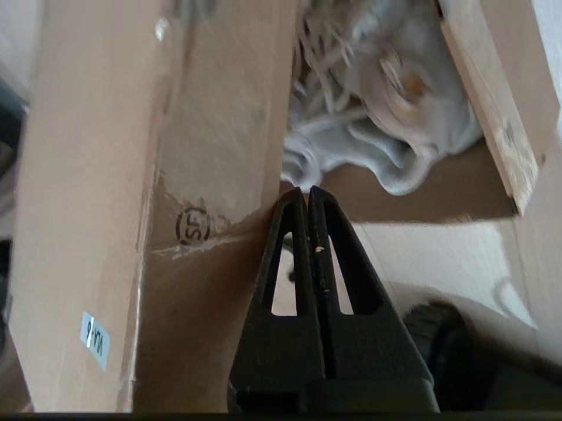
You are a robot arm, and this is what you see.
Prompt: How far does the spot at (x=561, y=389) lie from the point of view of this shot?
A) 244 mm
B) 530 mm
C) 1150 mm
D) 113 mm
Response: B

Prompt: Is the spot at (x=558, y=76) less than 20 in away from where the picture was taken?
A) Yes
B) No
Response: A

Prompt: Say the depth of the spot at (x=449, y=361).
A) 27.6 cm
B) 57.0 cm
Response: B

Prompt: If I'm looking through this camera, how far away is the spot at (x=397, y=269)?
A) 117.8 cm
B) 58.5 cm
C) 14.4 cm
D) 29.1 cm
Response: B

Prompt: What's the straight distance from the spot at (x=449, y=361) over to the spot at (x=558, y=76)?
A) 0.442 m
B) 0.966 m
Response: A

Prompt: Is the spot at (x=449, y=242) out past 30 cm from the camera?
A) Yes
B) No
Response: A

